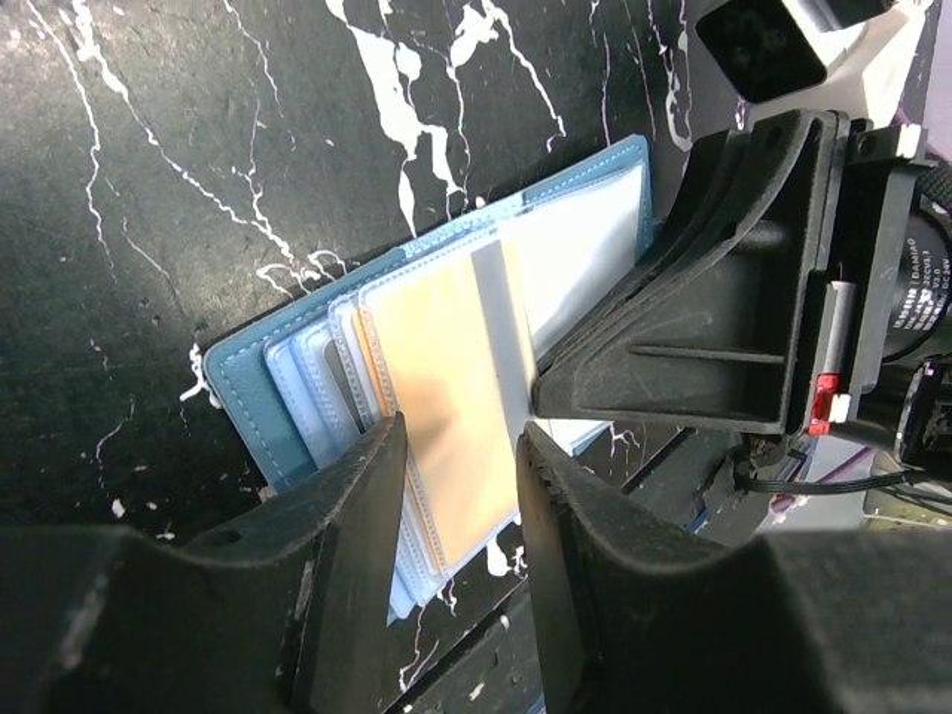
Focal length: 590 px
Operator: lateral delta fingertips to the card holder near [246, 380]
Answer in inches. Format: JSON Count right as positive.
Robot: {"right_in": -1.9}
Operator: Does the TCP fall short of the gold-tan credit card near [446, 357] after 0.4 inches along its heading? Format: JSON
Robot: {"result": true}
